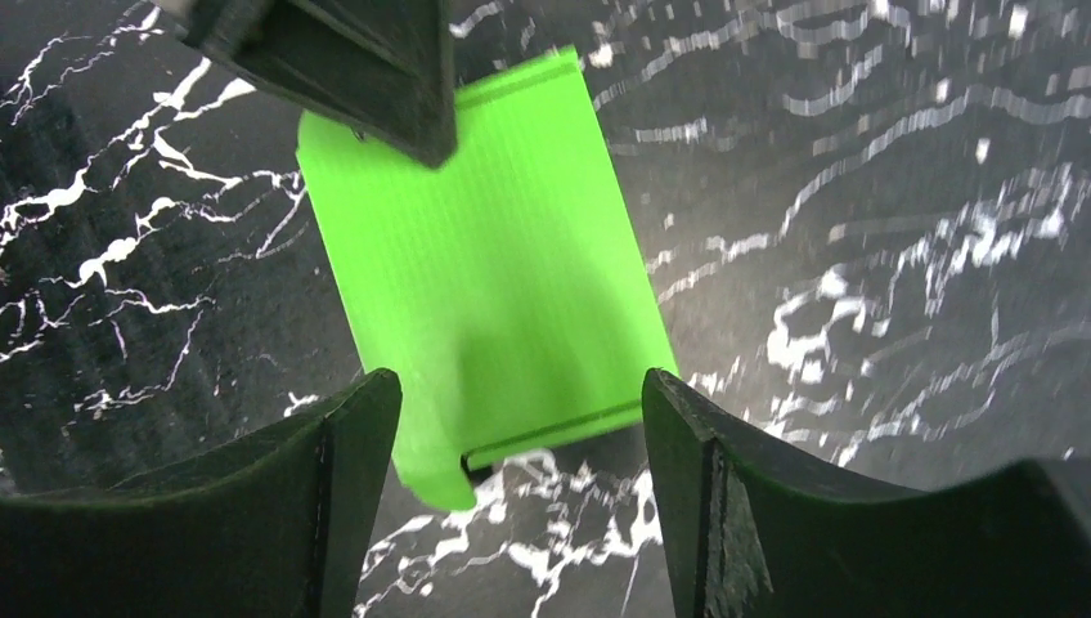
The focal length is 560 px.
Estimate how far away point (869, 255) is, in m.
0.210
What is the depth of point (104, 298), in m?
0.234
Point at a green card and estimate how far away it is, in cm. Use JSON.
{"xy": [498, 296], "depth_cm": 19.3}
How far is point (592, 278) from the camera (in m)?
0.191
